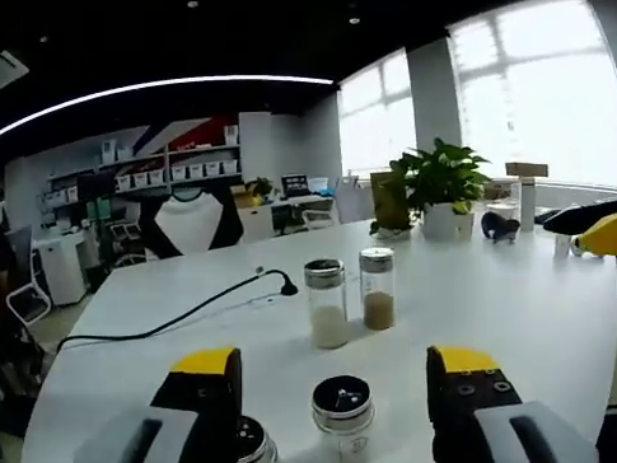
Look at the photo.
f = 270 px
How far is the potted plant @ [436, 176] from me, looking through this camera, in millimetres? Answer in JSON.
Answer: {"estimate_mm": 847}
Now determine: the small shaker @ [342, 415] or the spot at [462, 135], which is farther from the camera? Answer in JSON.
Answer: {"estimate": "spot at [462, 135]"}
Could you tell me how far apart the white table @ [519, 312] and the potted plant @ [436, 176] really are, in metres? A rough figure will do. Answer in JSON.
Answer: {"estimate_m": 0.62}
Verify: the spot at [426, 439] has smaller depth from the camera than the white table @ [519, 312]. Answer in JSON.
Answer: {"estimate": true}
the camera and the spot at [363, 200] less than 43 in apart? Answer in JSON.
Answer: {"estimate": false}
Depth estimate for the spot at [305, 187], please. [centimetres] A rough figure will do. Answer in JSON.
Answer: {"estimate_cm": 349}
